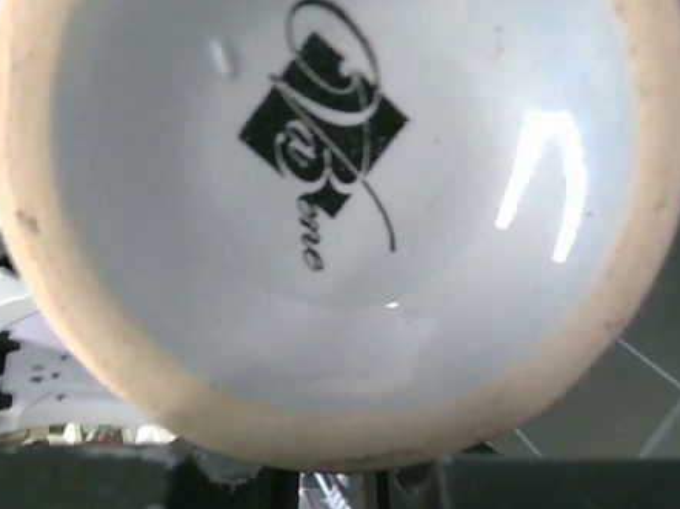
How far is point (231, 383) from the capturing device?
6.2cm

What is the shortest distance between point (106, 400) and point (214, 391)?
474 millimetres

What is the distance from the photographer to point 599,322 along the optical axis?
0.196ft

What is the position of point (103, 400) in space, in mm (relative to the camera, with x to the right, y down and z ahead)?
(-192, 119, 488)

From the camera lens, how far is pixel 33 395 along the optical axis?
18.31 inches

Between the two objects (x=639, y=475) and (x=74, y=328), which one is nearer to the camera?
(x=639, y=475)

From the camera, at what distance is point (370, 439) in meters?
0.065

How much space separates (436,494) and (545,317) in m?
0.025

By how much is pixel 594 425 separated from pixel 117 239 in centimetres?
43.8

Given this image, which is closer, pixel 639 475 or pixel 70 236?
pixel 639 475

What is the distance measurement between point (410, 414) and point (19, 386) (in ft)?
1.591

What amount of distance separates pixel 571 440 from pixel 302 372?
0.431 m

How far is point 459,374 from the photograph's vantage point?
0.062 meters

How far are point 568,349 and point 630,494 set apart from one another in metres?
0.029

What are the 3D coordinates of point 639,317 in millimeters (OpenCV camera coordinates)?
(210, 44, 417)

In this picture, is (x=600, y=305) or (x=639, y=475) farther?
(x=600, y=305)

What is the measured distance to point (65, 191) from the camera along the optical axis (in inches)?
2.17

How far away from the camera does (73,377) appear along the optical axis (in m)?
0.482

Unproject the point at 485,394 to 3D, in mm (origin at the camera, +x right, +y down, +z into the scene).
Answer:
(15, 14, 61)

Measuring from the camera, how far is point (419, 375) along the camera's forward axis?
0.205ft

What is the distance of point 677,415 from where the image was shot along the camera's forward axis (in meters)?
0.379
